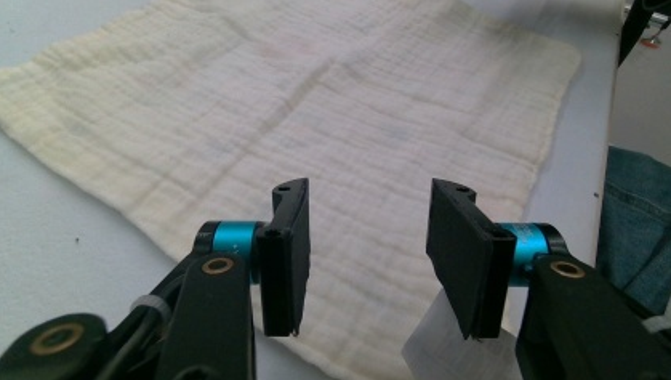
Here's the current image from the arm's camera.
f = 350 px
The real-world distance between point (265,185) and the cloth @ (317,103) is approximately 0.068 m.
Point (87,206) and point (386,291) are 0.142 m apart.
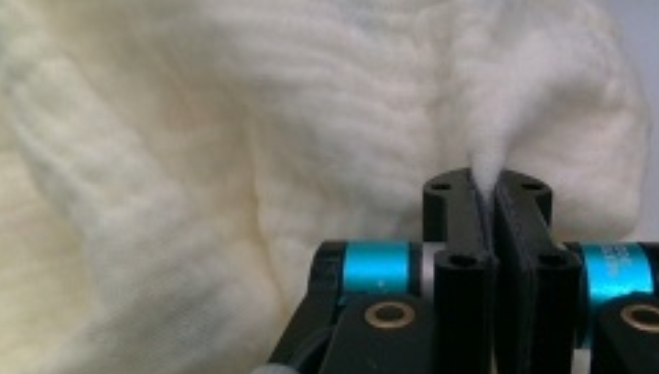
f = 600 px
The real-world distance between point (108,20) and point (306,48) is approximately 0.041 m.
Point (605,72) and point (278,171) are 0.092 m apart.
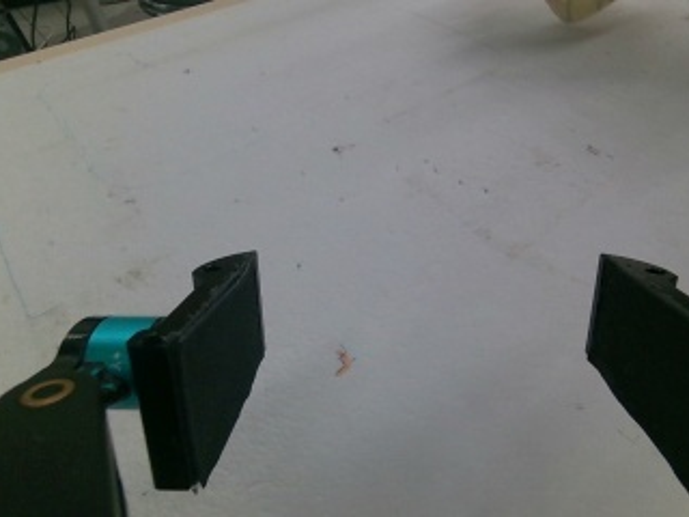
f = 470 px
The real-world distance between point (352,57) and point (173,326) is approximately 0.324 m.
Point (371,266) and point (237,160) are 0.113 m apart.
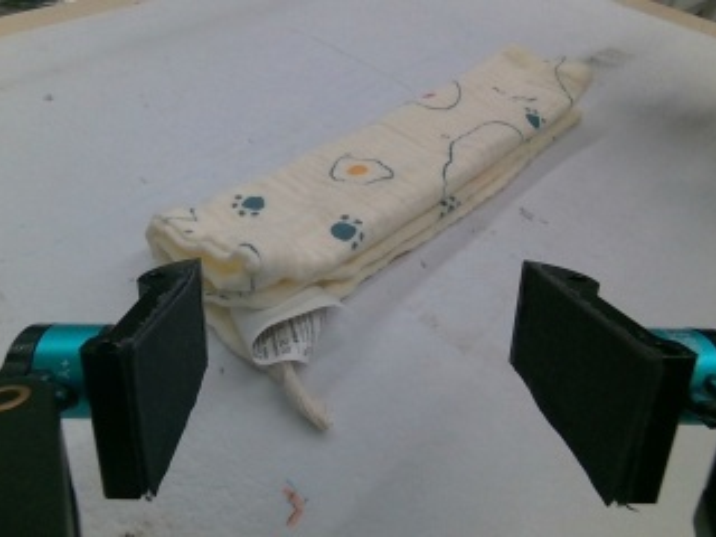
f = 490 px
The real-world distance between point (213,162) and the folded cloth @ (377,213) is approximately 0.107 m.
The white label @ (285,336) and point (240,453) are 0.042 m apart.
